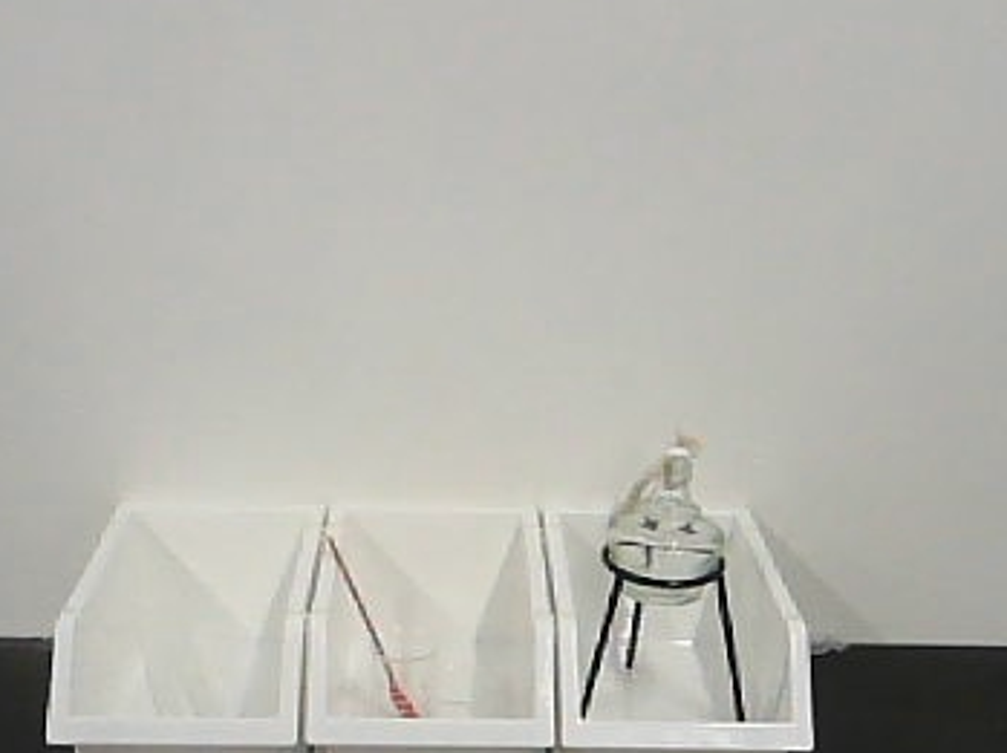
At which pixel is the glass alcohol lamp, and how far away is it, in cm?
(673, 549), 94.7 cm
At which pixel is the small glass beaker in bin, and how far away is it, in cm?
(408, 662), 104.4 cm
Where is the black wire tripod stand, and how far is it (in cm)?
(740, 699), 99.4 cm
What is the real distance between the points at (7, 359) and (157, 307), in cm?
11.7
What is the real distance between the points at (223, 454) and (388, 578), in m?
0.153
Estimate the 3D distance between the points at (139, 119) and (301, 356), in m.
0.191
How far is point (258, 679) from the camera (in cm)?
104.2
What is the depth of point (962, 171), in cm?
95.8
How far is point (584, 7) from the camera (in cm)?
91.4
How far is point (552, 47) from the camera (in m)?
0.923
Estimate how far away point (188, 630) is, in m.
1.082
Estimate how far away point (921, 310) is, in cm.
99.4
